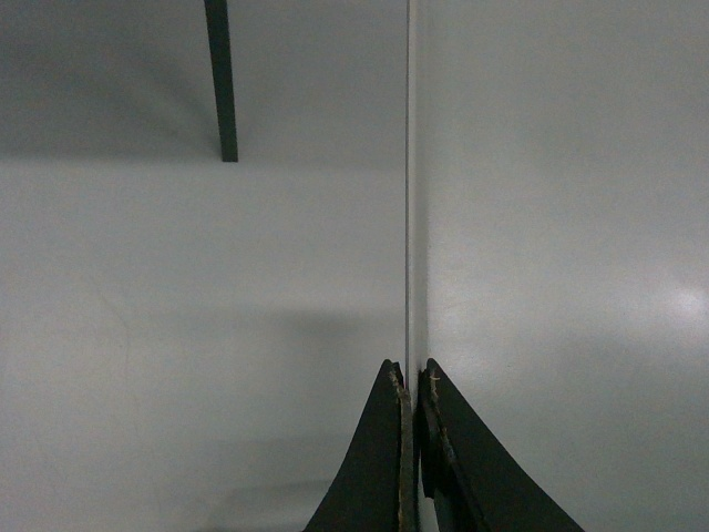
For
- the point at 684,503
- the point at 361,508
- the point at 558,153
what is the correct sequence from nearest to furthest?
the point at 361,508 → the point at 684,503 → the point at 558,153

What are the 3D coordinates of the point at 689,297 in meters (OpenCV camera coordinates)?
(0.091, 0.007, 0.124)

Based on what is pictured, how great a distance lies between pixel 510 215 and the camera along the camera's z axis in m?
0.123

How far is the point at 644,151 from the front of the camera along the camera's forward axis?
0.135m

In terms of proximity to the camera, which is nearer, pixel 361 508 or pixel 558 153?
pixel 361 508

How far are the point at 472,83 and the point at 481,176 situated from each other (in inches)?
1.16

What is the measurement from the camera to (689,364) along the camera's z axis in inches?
4.69

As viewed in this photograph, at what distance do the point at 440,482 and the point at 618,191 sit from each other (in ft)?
0.328

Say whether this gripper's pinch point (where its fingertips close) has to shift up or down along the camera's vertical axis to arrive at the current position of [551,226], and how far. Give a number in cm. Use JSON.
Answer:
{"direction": "up", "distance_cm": 3.5}

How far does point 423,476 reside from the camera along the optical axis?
0.288ft

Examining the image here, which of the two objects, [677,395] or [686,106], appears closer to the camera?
[677,395]

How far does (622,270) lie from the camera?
0.403ft

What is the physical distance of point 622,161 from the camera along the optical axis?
13.2cm

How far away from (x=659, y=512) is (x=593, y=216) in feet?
0.251

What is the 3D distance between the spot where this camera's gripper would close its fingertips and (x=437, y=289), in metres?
0.028

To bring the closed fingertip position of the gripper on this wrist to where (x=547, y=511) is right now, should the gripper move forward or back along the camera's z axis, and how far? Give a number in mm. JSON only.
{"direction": "back", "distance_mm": 40}

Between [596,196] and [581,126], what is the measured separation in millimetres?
23

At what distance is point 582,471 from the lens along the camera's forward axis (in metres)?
0.107

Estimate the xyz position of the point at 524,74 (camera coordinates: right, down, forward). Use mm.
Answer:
(48, -60, 135)

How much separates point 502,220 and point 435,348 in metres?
0.040

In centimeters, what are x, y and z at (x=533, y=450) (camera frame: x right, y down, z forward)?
(4.1, 4.3, 10.7)

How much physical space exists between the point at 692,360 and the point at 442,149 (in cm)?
8.9

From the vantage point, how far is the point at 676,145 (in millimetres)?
137

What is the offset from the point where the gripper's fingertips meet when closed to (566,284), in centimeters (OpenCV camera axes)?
(4.6, -1.9, 2.0)

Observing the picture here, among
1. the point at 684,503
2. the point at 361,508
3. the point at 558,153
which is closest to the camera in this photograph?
the point at 361,508

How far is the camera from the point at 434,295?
4.68 inches
